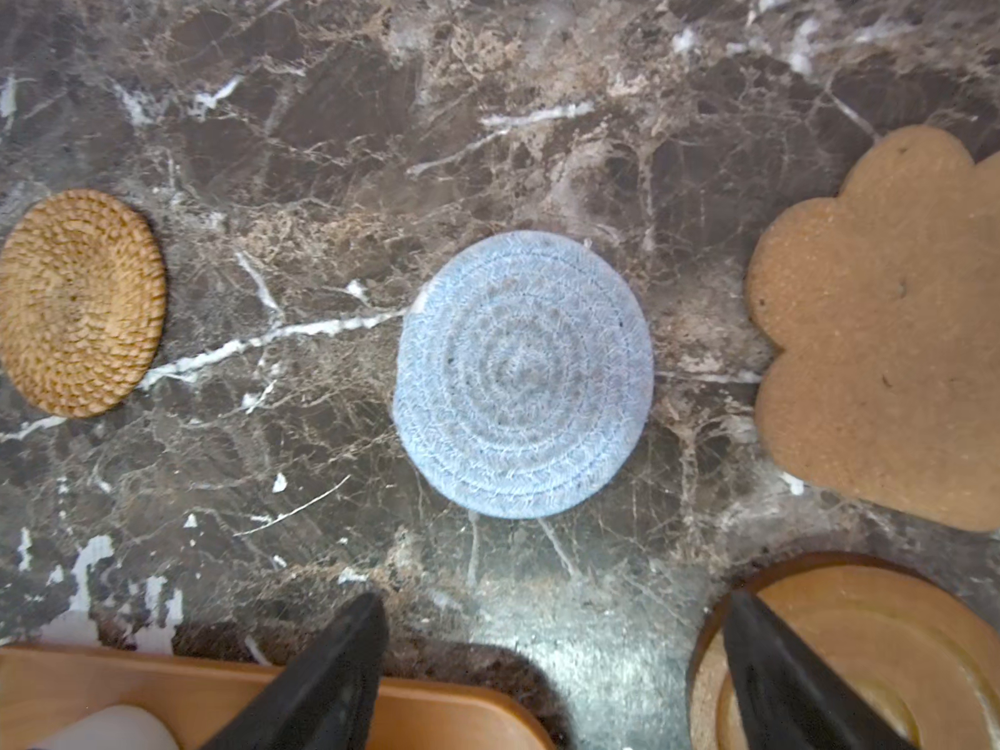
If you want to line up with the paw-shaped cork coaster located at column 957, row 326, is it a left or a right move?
right
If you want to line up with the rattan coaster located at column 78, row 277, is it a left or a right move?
left
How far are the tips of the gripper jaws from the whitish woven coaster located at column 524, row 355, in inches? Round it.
4 in
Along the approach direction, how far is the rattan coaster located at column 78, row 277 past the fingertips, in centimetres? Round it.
15 cm
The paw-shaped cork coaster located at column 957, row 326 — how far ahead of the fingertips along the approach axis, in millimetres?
68 mm
